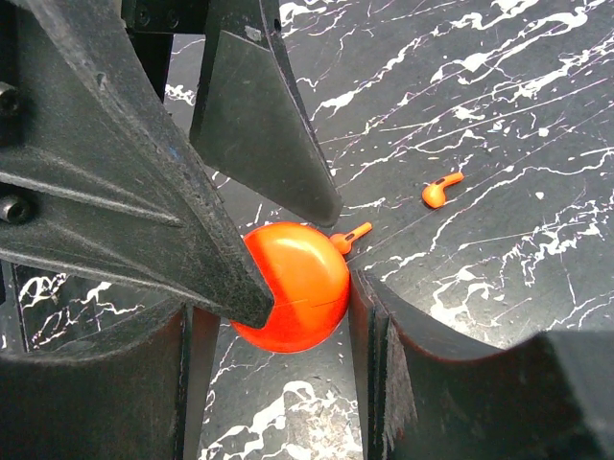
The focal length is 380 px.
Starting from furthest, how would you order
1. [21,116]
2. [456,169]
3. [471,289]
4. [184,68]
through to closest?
[184,68] → [456,169] → [471,289] → [21,116]

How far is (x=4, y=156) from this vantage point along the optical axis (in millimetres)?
87

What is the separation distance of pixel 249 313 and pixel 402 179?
0.678 ft

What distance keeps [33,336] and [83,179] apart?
1.051ft

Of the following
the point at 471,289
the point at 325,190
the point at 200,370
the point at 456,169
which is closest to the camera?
the point at 200,370

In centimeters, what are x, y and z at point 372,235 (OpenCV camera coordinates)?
(4.7, 0.1, 27.3)

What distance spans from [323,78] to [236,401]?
27.1 cm

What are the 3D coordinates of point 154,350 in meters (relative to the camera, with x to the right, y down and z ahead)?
(-0.032, 0.024, 0.077)

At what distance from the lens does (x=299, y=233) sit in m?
0.137

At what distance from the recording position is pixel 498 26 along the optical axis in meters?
0.300

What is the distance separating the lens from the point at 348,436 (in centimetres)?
23.5

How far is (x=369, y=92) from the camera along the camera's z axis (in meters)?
0.314

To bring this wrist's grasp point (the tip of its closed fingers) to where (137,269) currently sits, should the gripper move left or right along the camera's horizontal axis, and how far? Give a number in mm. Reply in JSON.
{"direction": "left", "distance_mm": 38}

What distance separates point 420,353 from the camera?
2.68 inches

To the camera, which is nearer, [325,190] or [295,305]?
[295,305]

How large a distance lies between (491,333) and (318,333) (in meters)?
0.148

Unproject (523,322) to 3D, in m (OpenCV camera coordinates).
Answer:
(0.132, 0.054, 0.229)

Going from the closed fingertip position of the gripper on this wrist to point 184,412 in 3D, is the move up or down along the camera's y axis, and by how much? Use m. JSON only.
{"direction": "down", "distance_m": 0.030}

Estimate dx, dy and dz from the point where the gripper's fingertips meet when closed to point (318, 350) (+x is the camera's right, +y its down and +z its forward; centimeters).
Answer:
(1.6, 6.3, 10.8)

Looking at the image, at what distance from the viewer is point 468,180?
0.267 meters

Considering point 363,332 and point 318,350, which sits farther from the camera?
point 318,350

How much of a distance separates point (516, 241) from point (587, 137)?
0.293 feet

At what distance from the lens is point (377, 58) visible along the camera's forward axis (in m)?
0.323

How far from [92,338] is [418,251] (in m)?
0.219

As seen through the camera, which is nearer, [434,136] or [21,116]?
[21,116]

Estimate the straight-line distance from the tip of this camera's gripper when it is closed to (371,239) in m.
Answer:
0.135

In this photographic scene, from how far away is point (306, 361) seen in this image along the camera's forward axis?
25.7cm
